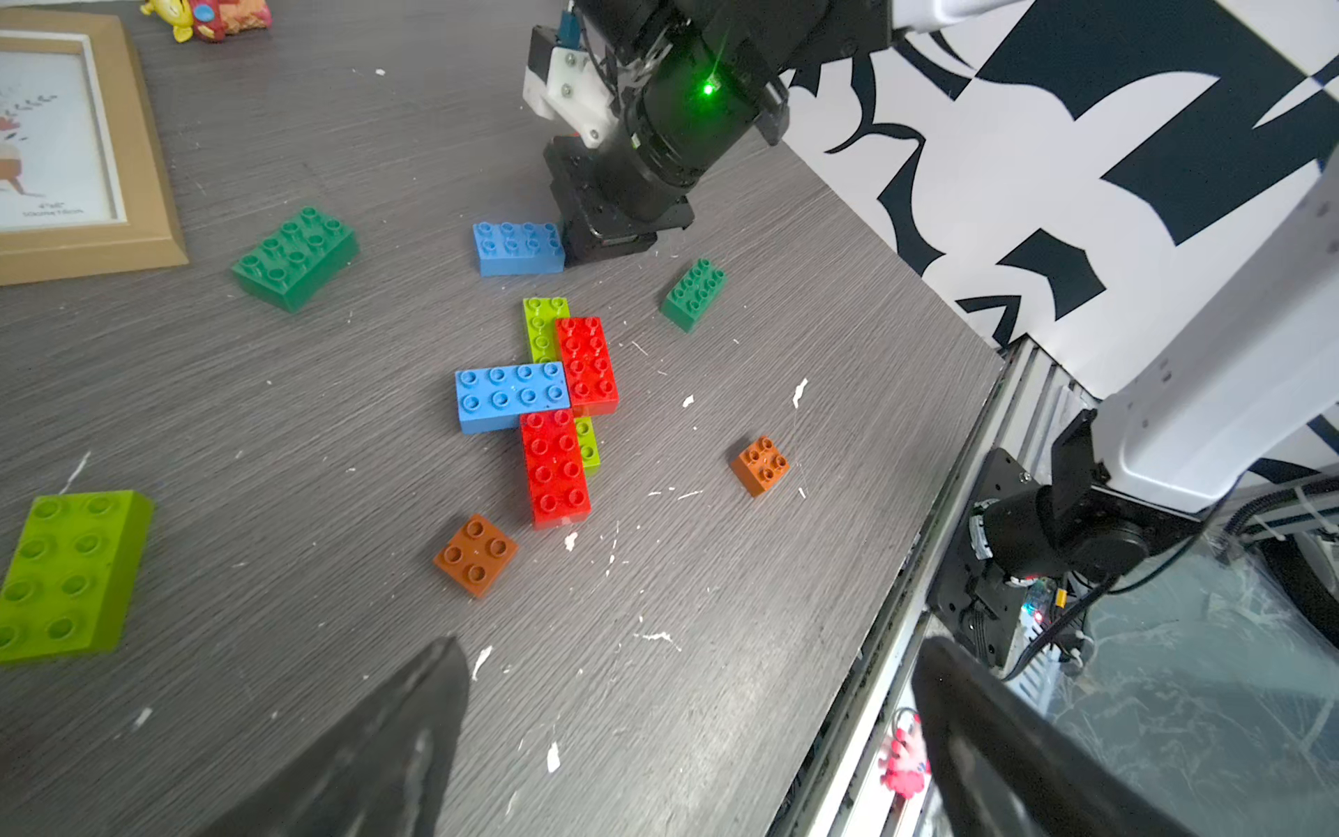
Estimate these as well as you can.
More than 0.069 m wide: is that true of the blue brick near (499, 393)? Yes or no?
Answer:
no
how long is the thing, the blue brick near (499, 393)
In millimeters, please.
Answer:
roughly 64 mm
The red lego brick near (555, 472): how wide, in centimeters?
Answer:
roughly 3.2 cm
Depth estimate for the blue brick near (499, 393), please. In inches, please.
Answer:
roughly 11.2 in
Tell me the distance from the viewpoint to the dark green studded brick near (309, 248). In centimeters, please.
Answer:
roughly 30.0 cm
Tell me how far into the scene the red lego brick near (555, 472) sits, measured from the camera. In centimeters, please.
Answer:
roughly 27.5 cm
